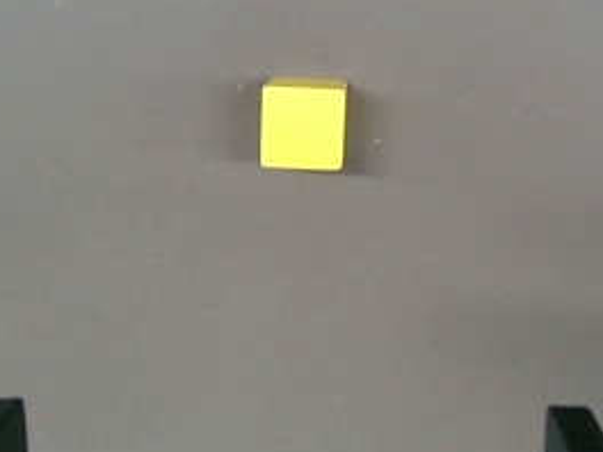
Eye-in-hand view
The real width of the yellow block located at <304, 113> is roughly 2.0 in.
